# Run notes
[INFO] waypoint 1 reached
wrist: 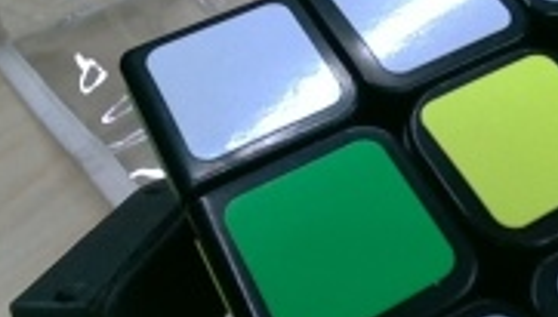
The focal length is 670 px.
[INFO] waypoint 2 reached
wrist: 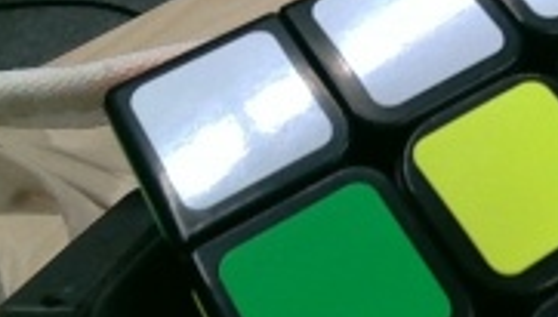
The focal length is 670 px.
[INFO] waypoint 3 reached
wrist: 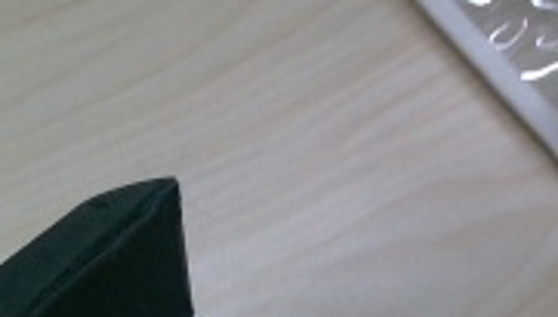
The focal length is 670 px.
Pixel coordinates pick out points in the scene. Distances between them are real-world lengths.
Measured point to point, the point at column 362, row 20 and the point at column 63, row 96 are eleven centimetres apart.
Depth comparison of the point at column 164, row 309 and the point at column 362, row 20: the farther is the point at column 362, row 20.
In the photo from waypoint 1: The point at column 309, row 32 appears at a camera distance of eight centimetres.
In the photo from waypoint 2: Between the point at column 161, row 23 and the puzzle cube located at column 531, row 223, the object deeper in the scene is the point at column 161, row 23.
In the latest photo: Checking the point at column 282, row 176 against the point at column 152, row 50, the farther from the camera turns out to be the point at column 152, row 50.
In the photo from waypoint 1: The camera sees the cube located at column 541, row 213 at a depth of six centimetres.
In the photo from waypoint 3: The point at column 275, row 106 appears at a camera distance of twenty-three centimetres.
